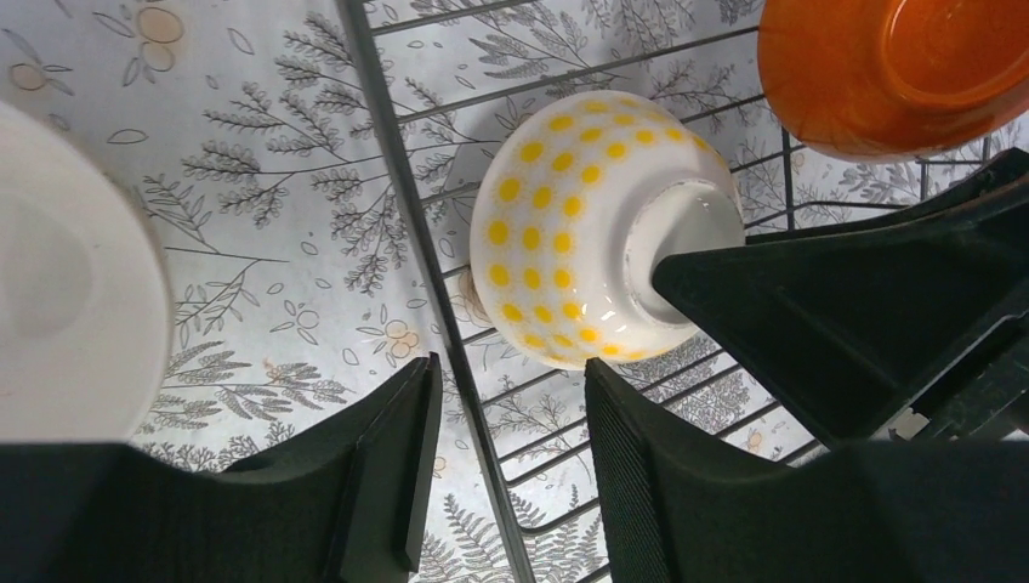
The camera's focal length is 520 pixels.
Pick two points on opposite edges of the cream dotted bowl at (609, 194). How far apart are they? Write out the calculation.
True size: about 10.2 cm
Edge pixels: (535, 357), (665, 112)
Size in the image = sqrt((665 - 535)^2 + (357 - 112)^2) = 277 px
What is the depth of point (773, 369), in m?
0.160
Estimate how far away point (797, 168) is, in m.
0.298
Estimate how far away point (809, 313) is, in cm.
15.4
